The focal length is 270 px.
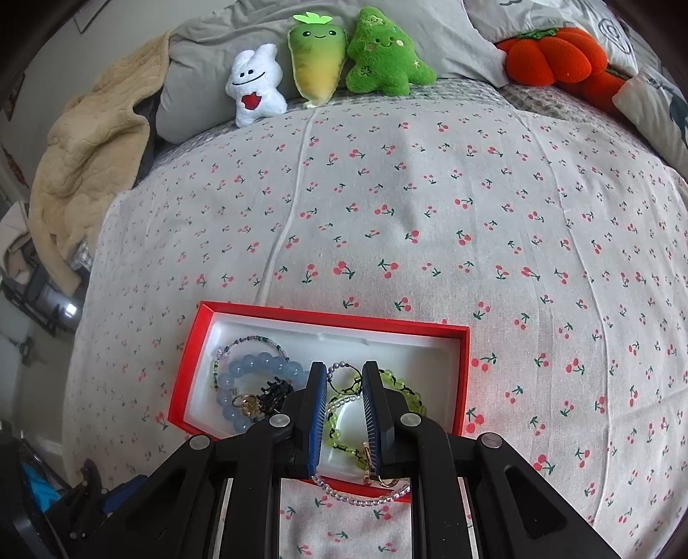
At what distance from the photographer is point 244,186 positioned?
0.296m

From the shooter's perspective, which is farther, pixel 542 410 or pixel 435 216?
pixel 435 216

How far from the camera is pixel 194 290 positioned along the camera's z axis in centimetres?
24.9

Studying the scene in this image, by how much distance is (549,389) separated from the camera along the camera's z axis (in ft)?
0.457

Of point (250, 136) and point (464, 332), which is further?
point (250, 136)

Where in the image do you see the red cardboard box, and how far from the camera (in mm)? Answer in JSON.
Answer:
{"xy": [191, 365], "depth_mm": 162}

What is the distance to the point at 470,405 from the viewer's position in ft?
0.504

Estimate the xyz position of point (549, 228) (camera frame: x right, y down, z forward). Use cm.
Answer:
(19.8, -7.1, 19.5)

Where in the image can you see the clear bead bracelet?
(360, 500)

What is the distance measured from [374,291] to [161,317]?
240mm

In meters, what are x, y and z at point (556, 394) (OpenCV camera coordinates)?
(0.150, 0.065, 0.136)

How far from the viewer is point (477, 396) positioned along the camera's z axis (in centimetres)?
15.5

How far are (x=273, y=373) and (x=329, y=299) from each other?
0.075 m

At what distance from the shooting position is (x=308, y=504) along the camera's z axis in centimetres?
14.3

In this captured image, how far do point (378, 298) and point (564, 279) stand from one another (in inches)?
6.59

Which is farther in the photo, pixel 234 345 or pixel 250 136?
pixel 250 136

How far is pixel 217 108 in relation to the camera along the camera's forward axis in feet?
1.463

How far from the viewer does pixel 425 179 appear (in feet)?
0.758

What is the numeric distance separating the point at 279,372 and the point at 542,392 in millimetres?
180
